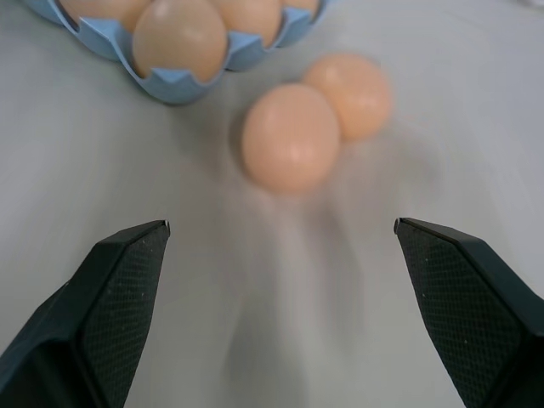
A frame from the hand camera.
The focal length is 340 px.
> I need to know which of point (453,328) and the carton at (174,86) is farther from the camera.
The carton at (174,86).
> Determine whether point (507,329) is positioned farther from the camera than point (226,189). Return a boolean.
False
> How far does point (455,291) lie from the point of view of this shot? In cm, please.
7.3 centimeters.
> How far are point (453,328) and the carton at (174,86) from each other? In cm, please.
13.9 centimeters.
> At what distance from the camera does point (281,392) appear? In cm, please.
11.8 centimeters.
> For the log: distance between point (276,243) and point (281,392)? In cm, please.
6.0 centimeters.
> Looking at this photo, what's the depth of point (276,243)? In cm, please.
15.2 centimeters.
